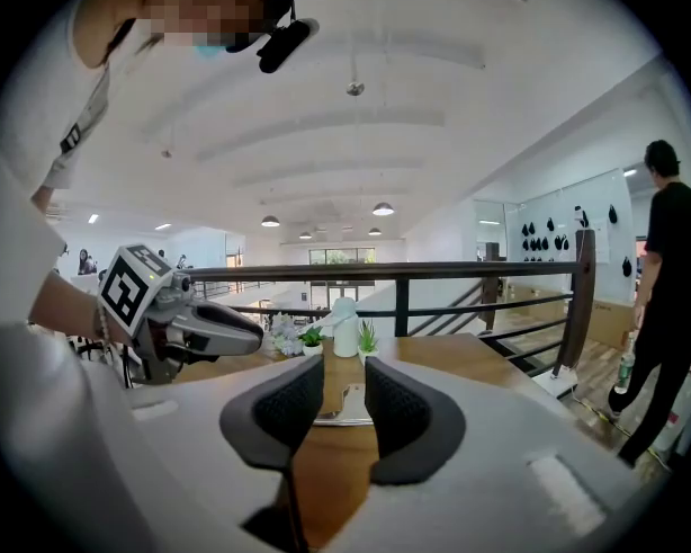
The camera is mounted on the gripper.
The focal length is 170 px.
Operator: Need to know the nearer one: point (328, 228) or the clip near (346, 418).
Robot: The clip near (346, 418).
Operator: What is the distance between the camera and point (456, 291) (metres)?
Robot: Approximately 2.12 metres.
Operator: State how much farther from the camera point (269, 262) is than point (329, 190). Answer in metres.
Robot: Approximately 1.32 metres.
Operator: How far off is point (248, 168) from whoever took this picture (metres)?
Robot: Approximately 3.46 metres.
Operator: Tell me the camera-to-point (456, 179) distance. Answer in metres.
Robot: Approximately 2.39 metres.
